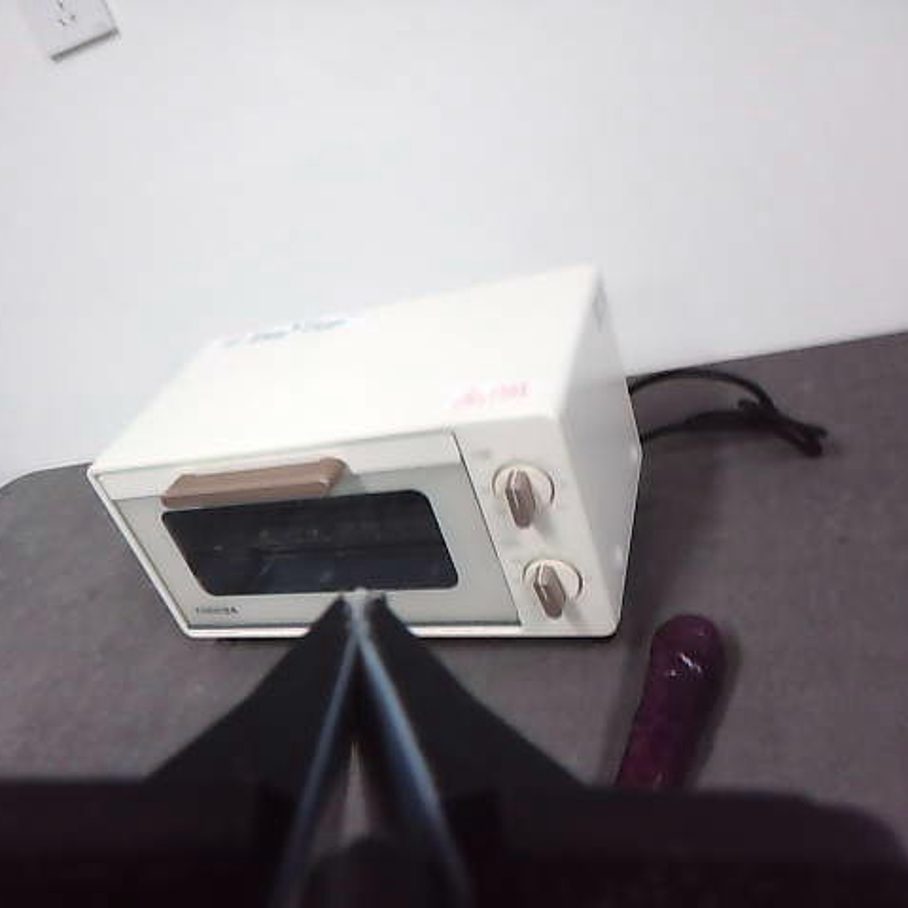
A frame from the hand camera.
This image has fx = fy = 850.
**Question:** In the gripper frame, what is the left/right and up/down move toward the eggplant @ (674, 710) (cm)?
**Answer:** Right by 17.9cm / down by 24.6cm.

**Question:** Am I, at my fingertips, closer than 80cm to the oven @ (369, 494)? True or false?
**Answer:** True.

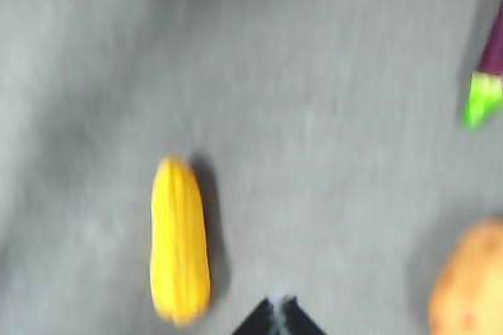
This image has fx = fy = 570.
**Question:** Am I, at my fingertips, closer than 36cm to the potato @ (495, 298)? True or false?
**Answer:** True.

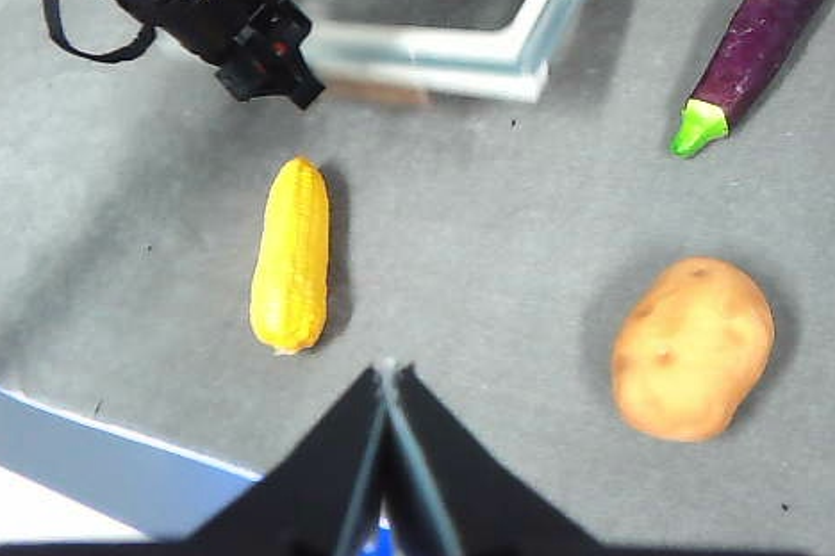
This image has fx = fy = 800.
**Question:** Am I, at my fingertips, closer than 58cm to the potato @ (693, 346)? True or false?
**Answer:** True.

